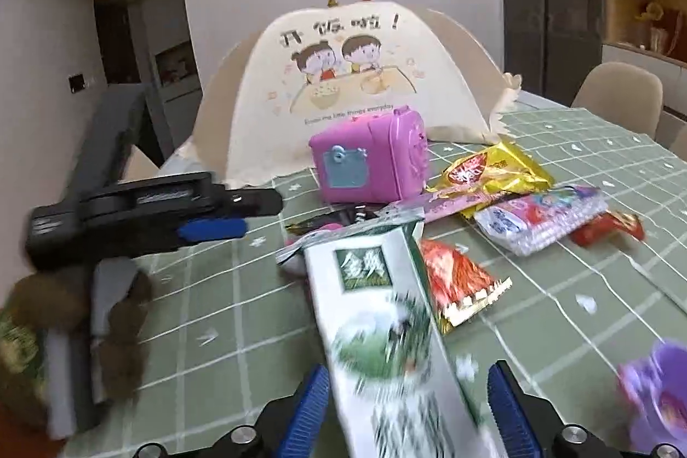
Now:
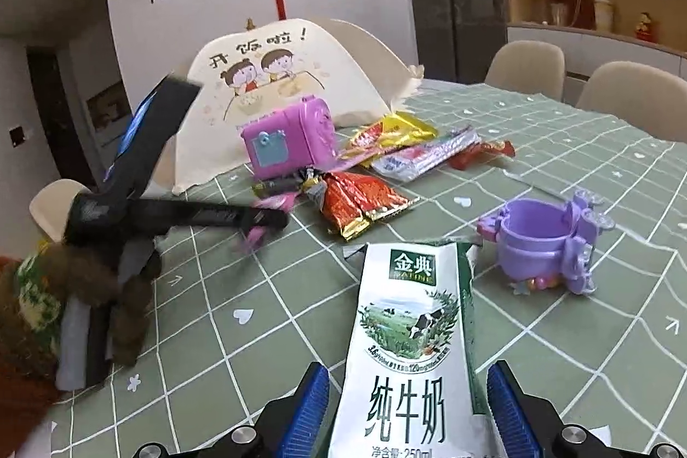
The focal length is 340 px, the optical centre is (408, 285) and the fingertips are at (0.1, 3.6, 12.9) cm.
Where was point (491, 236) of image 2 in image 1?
[634, 406]
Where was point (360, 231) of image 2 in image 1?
[457, 325]
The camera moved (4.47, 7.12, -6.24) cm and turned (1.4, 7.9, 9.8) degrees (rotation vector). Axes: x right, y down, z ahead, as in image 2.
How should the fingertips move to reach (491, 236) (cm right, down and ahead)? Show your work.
Match in image 1: (634, 406)
Lens distortion: too large to triangulate
Depth: about 20.3 cm
Right of the camera: about 5.1 cm
Down from the camera: about -3.0 cm
Offset = (right, down, depth) - fingertips = (5.1, -3.0, 20.3) - (0.1, 3.6, 12.9) = (5.0, -6.6, 7.4) cm
Would closing now pinch that exact spot? no
